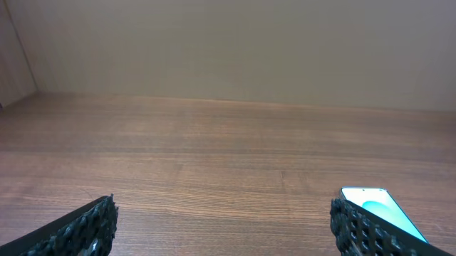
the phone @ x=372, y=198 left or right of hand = right
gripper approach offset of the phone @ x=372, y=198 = 17.8 centimetres
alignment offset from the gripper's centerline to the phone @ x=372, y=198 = 20.6 centimetres to the right, then 16.1 centimetres down
